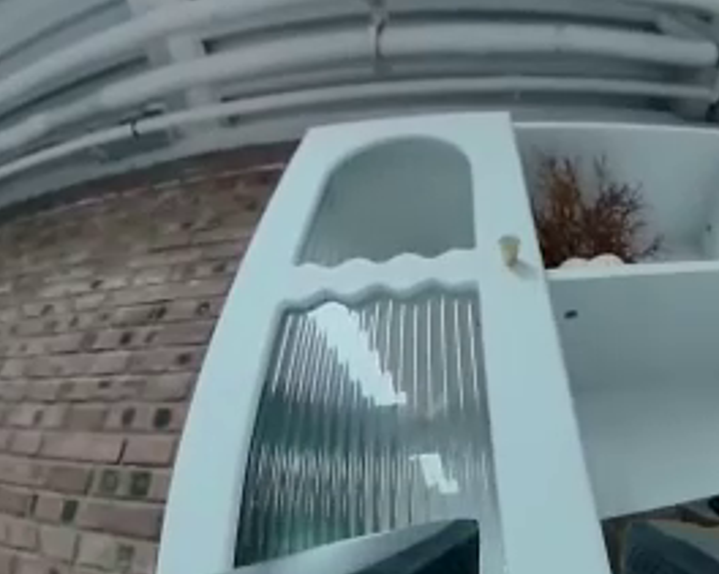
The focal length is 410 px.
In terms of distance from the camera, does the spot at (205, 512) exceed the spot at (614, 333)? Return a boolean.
false
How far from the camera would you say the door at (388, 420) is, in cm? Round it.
roughly 29 centimeters
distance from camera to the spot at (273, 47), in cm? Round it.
roughly 115 centimeters
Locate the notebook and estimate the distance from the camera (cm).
not in frame
